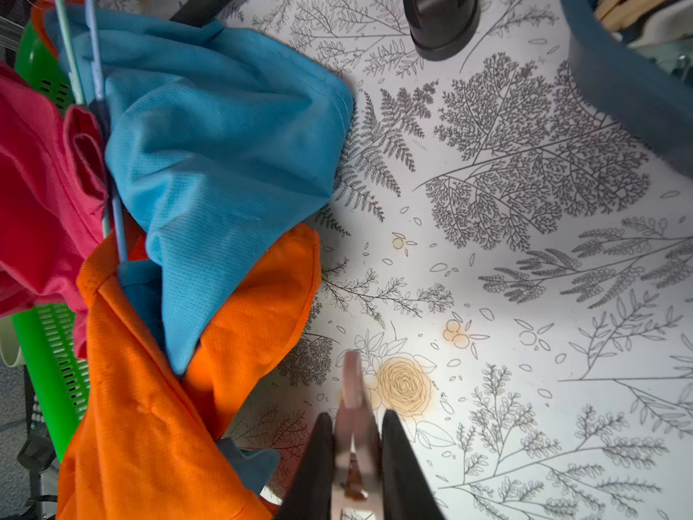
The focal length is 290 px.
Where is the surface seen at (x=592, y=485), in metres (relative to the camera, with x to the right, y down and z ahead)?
(0.131, 0.112, 0.149)

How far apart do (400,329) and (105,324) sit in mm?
165

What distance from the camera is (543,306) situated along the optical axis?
0.525ft

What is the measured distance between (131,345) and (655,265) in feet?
0.835

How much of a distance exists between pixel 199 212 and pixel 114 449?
0.104 meters

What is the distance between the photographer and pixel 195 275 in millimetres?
136

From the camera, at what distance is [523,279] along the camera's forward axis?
165mm

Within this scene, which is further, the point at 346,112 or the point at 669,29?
the point at 346,112

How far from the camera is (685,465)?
5.19 inches

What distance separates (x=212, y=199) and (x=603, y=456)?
0.772 ft

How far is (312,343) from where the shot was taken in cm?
24.0

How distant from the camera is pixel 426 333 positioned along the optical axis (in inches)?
7.60

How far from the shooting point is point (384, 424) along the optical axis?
0.086 metres

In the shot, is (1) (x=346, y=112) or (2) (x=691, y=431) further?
(1) (x=346, y=112)

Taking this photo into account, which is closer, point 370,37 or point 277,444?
point 370,37

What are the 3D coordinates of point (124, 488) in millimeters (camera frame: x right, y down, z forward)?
(-96, 93, 129)

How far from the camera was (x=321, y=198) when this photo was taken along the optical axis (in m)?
0.198

